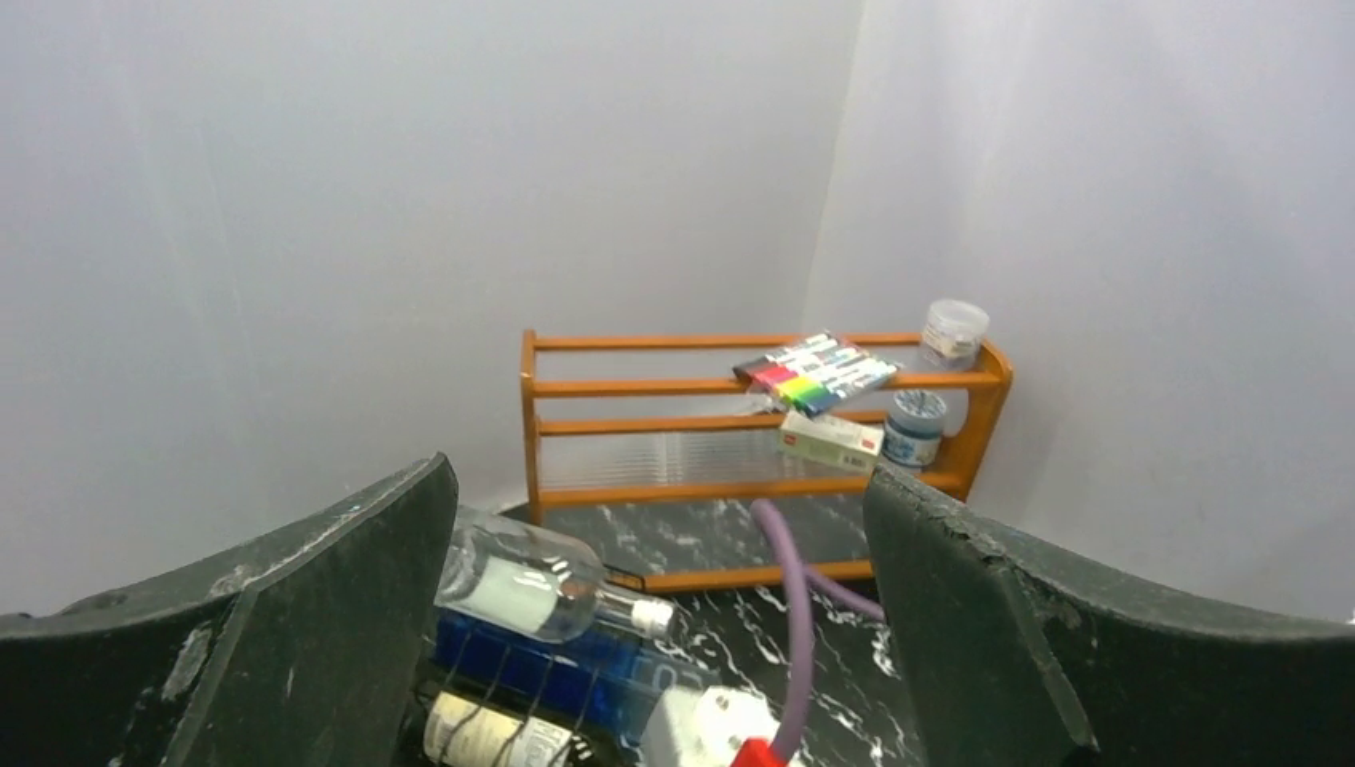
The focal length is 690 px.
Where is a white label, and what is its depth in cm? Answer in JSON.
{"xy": [467, 731], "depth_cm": 57.4}
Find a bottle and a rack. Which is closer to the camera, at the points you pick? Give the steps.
Bottle: pixel (524, 574), depth ≈ 62.6 cm
Rack: pixel (798, 478), depth ≈ 76.8 cm
Comparison: 62.6 < 76.8
Closer to the camera: bottle
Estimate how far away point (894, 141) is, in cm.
91.1
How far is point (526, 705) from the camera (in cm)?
60.3
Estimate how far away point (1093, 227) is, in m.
0.735
